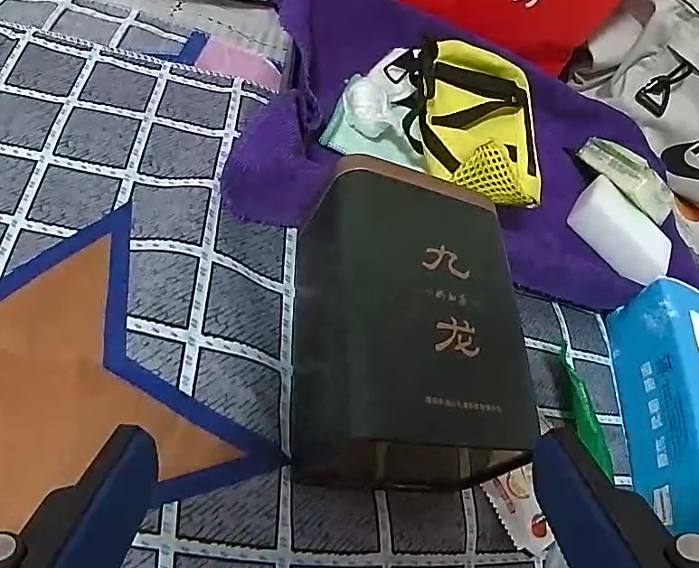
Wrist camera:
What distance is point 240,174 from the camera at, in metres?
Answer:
around 0.24 m
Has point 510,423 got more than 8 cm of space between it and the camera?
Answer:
yep
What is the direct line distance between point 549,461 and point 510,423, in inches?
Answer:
around 3 in
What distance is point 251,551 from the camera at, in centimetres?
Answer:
around 18 cm
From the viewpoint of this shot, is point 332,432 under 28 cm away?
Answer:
yep
